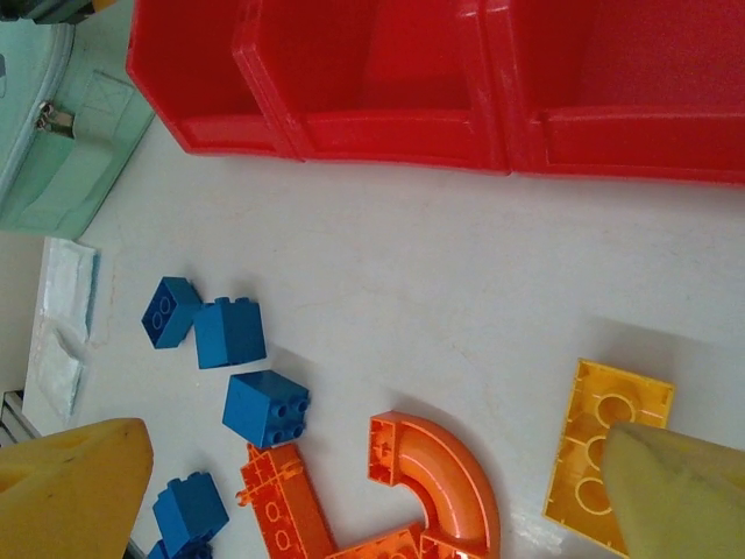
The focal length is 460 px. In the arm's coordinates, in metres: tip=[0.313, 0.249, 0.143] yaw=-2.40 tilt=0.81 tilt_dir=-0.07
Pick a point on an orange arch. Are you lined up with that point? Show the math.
Orange arch: at (448, 472)
Spot straight below the gripper: (550, 379)
Error right in the image: about -0.043 m
Error up in the image: about -0.044 m
Image right, in the arm's axes = (cos(yaw), sin(yaw)) = (cos(-2.40), sin(-2.40)) = (-0.737, -0.675)
Image up, in the arm's axes = (-sin(yaw), cos(yaw)) = (0.675, -0.737)
Move = error right * image right + error up * image up = -0.043 * (-0.737, -0.675) + (-0.044) * (0.675, -0.737) = (0.002, 0.061) m
Goal = tip + move = (0.313, 0.249) + (0.002, 0.061) = (0.315, 0.310) m
Length of the move = sqrt(0.002^2 + 0.061^2) = 0.061 m
Lined up (within 0.02 m)? 0.061 >= 0.02, so no
